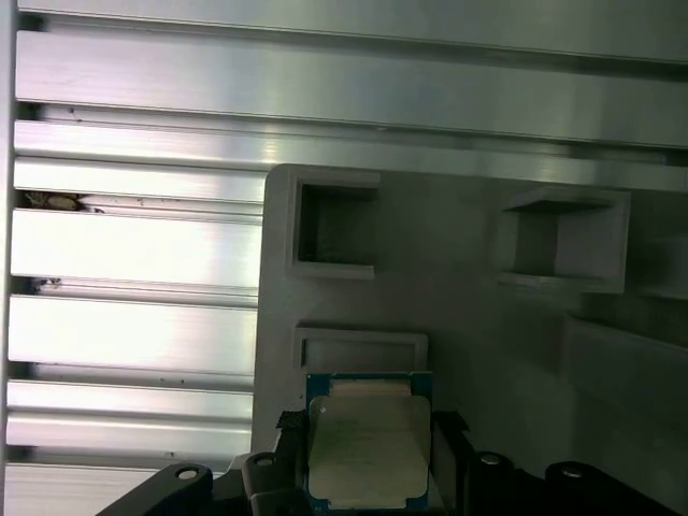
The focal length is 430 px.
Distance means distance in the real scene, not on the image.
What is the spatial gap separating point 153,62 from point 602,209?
0.201m

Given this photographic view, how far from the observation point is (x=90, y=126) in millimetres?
192

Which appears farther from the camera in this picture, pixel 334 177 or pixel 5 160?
pixel 5 160

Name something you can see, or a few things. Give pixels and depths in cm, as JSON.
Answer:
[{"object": "cpu", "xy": [368, 453], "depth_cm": 14.4}, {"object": "grey fixture plate", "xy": [462, 302], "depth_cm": 19.4}]

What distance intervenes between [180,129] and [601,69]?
19.9cm

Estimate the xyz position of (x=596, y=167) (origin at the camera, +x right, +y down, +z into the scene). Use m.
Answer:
(0.119, -0.045, 0.199)

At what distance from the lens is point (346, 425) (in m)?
0.147

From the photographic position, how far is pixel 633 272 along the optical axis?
0.196m

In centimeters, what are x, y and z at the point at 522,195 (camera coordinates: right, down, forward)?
(7.4, -2.8, 17.5)

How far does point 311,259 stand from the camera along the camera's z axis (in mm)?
183

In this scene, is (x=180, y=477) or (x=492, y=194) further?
(x=492, y=194)

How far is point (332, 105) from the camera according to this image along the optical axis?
194 millimetres

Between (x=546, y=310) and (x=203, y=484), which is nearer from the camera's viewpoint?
(x=203, y=484)

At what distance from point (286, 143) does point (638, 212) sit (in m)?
0.166

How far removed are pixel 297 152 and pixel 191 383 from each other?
11.9cm

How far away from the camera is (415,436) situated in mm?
146

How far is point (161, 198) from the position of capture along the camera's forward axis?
195mm

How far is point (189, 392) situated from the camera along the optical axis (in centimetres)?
19.9
